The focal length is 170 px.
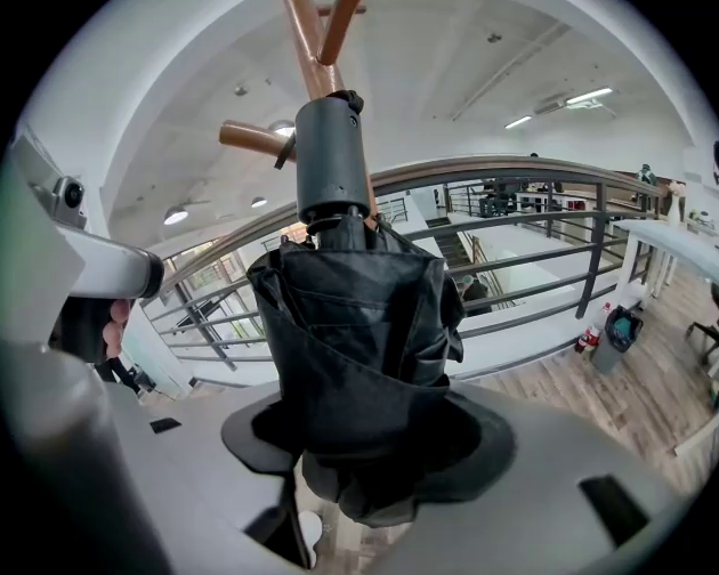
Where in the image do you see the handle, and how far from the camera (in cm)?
[331, 155], 7.3 cm

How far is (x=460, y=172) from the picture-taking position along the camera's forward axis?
0.493m

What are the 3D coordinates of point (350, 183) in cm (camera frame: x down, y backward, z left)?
(-5.0, -7.7, 0.4)

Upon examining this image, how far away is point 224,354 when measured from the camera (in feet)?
4.061

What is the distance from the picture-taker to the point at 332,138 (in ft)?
0.238

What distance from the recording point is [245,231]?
0.685 m

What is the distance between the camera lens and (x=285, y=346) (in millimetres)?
68

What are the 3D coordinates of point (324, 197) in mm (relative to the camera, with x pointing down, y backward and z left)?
(-41, -75, 16)

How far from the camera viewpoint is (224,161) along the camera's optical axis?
10.508 feet

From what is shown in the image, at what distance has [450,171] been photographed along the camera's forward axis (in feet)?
1.630

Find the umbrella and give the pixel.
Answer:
[350, 329]

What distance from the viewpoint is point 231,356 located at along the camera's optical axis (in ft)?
4.179
